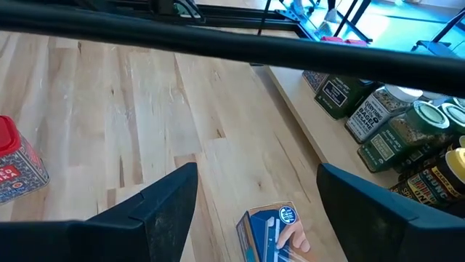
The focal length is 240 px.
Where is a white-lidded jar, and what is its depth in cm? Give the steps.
Position in the image: (388, 102)
Endpoints: (372, 93), (390, 117)
Span in pixels = sqrt((390 - 372)^2 + (117 - 93)^2) = 30 px
True span: about 4.2 cm
Depth = focal length * true span / span in pixels = 240 * 4.2 / 30 = 33.6 cm
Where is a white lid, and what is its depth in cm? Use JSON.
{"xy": [409, 95], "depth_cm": 29.9}
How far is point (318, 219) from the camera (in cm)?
32.8
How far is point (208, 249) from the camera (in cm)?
27.2
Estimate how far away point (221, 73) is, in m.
0.483
